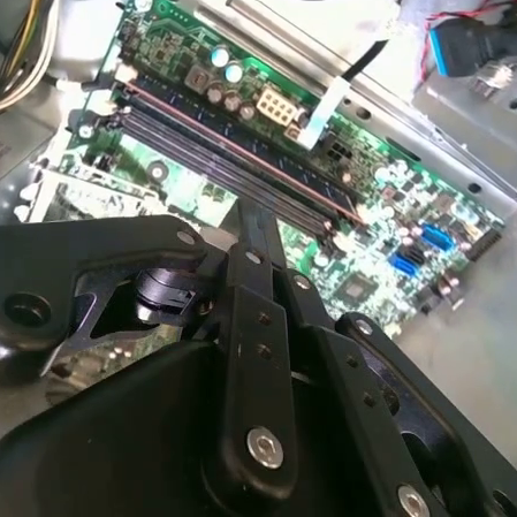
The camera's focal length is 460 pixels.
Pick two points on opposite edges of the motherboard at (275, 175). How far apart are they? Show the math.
Physical size ~ 23.5 cm
Opposite edges: (107, 105), (476, 260)
Size in pixels = sqrt((476 - 107)**2 + (260 - 105)**2) = 400 px
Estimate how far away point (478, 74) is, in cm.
18.6
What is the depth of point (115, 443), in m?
0.06
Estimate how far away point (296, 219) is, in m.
0.27
